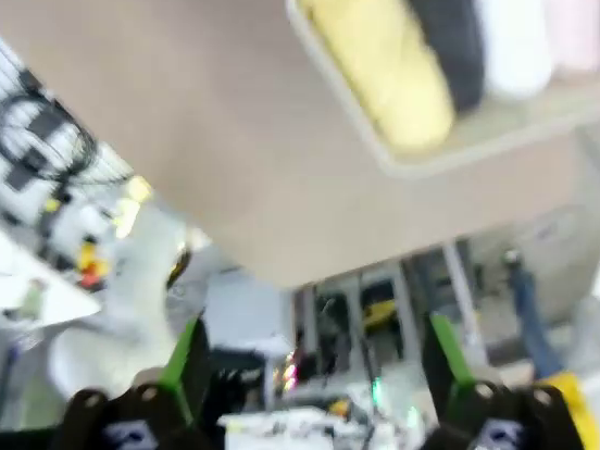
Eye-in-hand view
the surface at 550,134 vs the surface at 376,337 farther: surface at 376,337
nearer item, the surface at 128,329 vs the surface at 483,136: surface at 483,136
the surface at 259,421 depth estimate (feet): 6.8
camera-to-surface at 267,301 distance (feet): 7.1
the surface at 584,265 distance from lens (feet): 8.8
